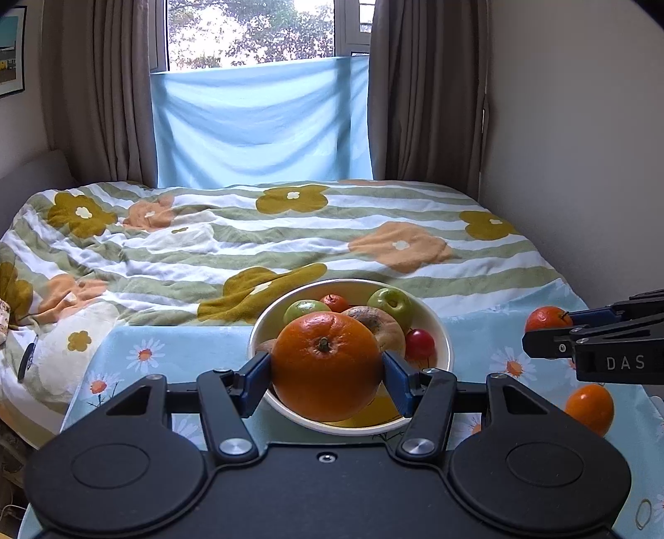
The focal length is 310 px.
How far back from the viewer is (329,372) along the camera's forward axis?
12.4 centimetres

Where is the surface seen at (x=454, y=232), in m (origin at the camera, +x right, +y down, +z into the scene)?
(0.403, -0.175, 0.914)

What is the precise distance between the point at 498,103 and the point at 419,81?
0.365 m

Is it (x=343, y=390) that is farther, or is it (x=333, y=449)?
(x=343, y=390)

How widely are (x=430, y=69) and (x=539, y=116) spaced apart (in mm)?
541

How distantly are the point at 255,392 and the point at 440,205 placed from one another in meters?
1.124

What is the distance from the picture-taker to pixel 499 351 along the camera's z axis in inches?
12.33

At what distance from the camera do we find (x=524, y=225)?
1.027 m

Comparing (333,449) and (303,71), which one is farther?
(303,71)

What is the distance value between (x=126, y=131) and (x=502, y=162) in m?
1.732

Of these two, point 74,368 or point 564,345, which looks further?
point 74,368

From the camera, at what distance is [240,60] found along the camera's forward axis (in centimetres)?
114.8

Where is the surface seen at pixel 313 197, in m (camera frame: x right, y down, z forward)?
(-0.049, -0.321, 1.068)

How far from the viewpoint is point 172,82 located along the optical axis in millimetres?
1126

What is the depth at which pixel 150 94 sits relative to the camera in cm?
108.9

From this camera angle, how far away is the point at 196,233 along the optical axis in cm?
91.0

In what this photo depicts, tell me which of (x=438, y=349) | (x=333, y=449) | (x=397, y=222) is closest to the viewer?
(x=333, y=449)

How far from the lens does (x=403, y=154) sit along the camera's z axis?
4.398 feet

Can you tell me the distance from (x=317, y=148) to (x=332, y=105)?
233 millimetres

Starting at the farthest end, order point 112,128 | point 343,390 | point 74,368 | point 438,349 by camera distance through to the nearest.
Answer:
point 112,128
point 74,368
point 438,349
point 343,390

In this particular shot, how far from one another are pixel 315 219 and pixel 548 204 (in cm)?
83.7

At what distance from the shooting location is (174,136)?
4.259 feet

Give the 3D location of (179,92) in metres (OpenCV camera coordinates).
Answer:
(-0.722, -0.959, 1.165)
